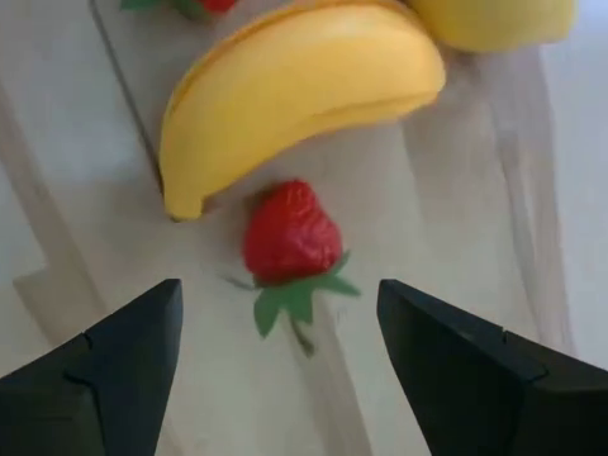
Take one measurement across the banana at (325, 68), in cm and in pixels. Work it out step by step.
True size ≈ 8.3 cm
Edge pixels: (159, 151), (418, 23)
Size in the image = √((418 - 159)² + (151 - 23)²) = 289 px
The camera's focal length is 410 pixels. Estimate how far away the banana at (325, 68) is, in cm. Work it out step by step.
Distance from the camera = focal length × true size / size in the image = 410 × 8.3 / 289 = 11.8 cm
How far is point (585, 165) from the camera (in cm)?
16.3
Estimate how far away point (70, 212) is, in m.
0.137
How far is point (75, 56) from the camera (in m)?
0.127
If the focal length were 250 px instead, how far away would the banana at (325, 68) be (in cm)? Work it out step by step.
Distance from the camera = focal length × true size / size in the image = 250 × 8.3 / 289 = 7.2 cm
